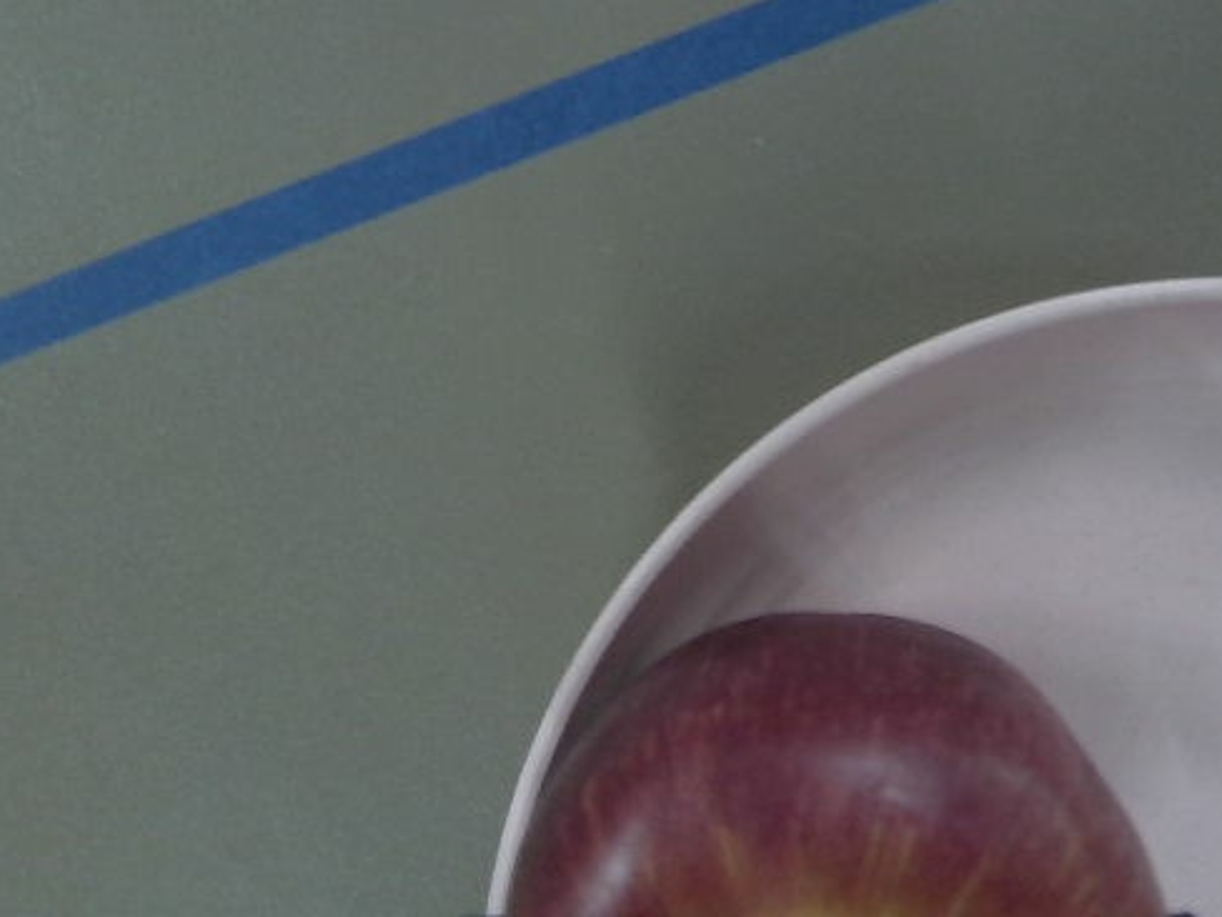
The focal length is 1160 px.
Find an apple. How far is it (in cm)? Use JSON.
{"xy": [807, 765], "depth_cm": 13.3}
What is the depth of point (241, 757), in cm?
18.6
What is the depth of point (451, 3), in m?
0.186
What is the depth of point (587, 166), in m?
0.184
